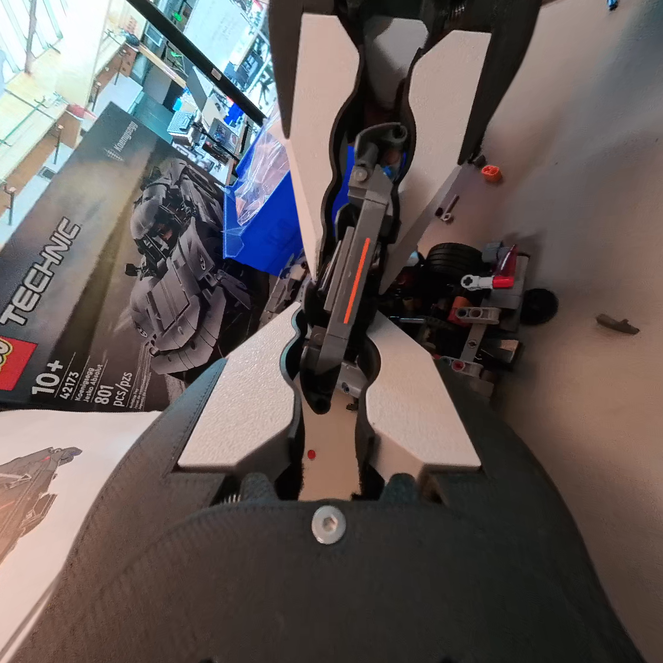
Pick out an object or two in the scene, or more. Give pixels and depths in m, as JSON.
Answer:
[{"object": "open instruction booklet", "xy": [36, 466], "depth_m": 0.141}, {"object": "partly built car chassis", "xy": [477, 315], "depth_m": 0.158}, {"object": "Lego set box", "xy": [107, 269], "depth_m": 0.287}, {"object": "grey Lego panel sub-assembly", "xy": [353, 272], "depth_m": 0.097}, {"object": "blue bin", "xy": [265, 215], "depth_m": 0.295}]

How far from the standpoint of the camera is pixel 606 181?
172 millimetres

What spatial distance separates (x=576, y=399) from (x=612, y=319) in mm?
44

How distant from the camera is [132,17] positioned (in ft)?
14.053

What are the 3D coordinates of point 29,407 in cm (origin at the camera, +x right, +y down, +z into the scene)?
(-23.4, 5.9, 21.6)

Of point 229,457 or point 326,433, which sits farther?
point 326,433

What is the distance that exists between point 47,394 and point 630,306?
0.399 meters

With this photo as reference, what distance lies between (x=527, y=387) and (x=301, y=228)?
158mm

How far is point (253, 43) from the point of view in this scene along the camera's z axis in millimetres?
3871

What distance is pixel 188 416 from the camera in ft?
0.242

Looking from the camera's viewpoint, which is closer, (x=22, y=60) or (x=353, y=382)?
(x=353, y=382)

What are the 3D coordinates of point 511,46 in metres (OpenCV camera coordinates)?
(0.063, -0.100, 0.098)

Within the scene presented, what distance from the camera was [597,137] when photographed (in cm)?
18.4

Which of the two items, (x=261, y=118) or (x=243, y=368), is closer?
(x=243, y=368)

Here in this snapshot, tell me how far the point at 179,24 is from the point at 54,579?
21.547 ft

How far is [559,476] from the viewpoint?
0.142m

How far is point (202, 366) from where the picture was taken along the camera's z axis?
32.7cm

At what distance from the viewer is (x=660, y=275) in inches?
5.58
